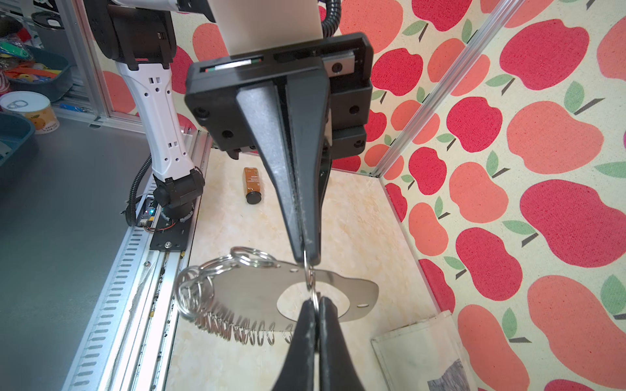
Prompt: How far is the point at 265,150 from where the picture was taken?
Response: ~9.9 cm

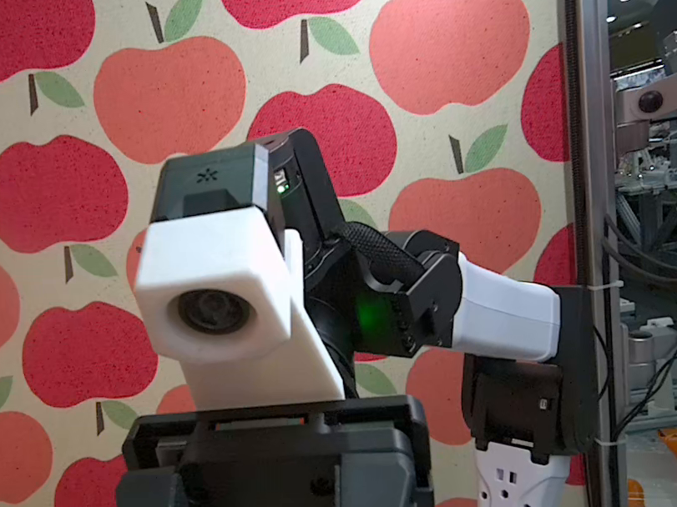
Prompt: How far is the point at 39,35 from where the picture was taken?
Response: ~65.1 cm

